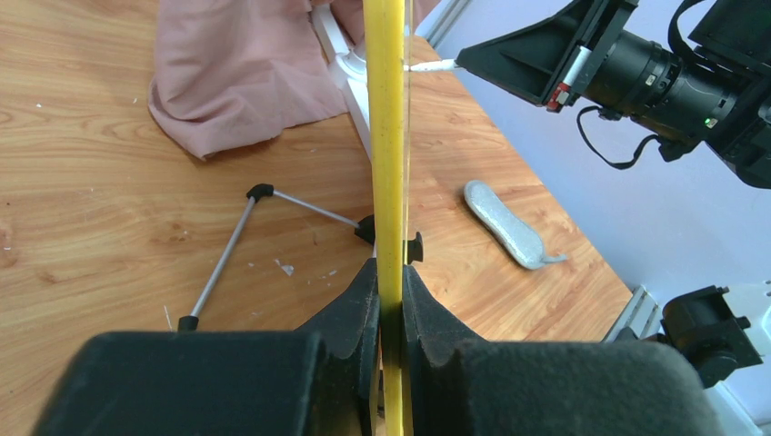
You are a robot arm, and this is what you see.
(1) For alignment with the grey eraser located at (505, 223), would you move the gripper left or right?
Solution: Right.
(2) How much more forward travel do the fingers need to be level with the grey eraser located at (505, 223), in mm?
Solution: Around 267 mm forward.
